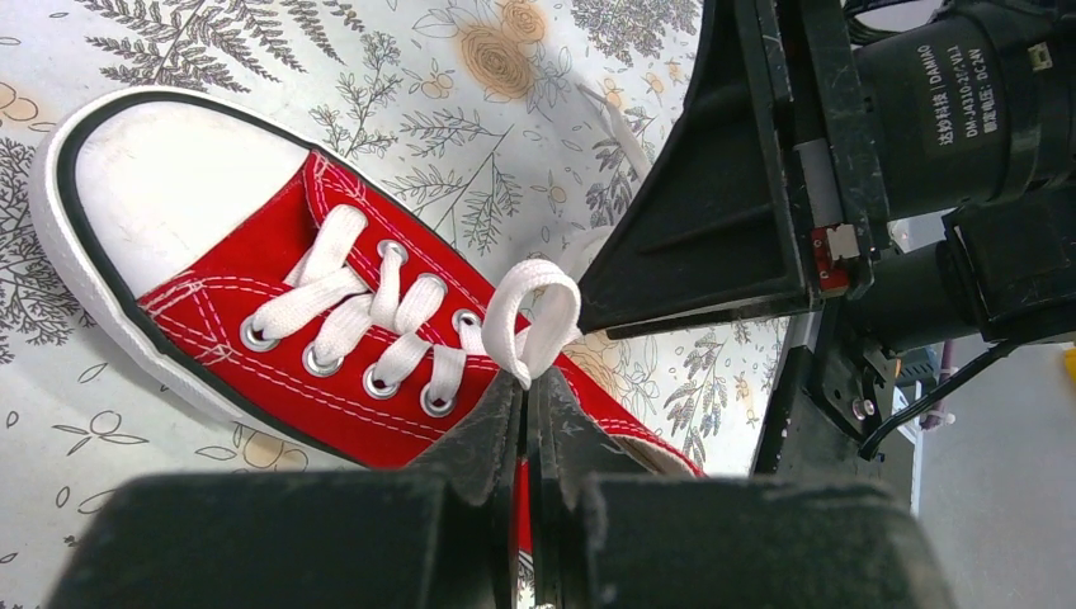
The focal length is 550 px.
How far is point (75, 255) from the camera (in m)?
0.130
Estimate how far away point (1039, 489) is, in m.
0.463
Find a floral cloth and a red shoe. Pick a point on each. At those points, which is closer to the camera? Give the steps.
Floral cloth: at (428, 85), depth: about 25.2 cm
Red shoe: at (240, 259), depth: about 14.2 cm
Depths: 14.2 < 25.2
Closer to the camera: red shoe
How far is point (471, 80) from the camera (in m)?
0.267
